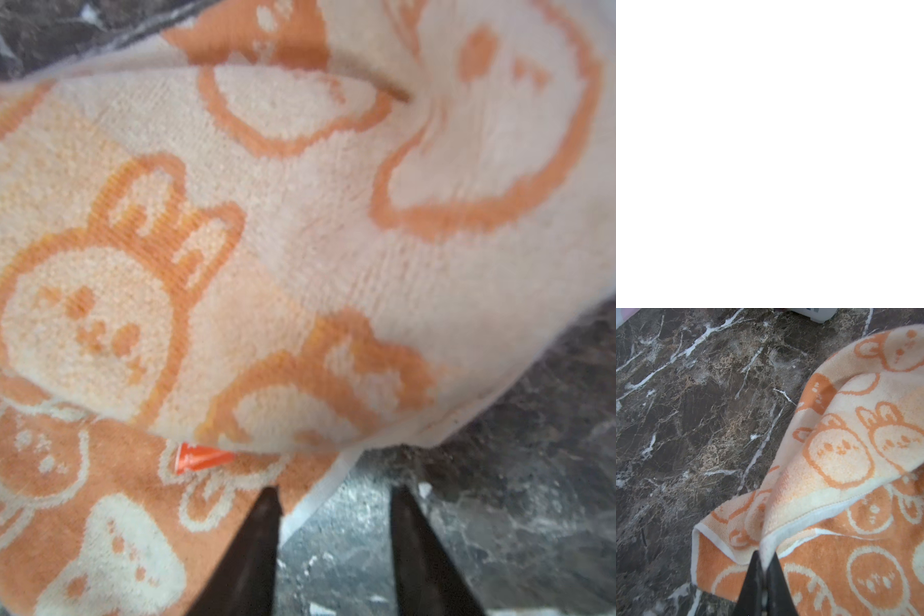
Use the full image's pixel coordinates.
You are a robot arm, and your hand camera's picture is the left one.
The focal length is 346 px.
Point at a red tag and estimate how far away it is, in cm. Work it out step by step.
Location: (199, 457)
Edges: (176, 457), (222, 465)
Apparent size = sqrt((222 - 176)**2 + (465 - 457)**2) = 47 px
Actual size ~ 1.6 cm
Depth = focal length * actual size / apparent size = 346 * 1.6 / 47 = 11.8 cm
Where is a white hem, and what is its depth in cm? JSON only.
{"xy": [323, 489], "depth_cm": 12.1}
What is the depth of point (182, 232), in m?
0.090
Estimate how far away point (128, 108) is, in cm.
9.5
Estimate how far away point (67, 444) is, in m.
0.140
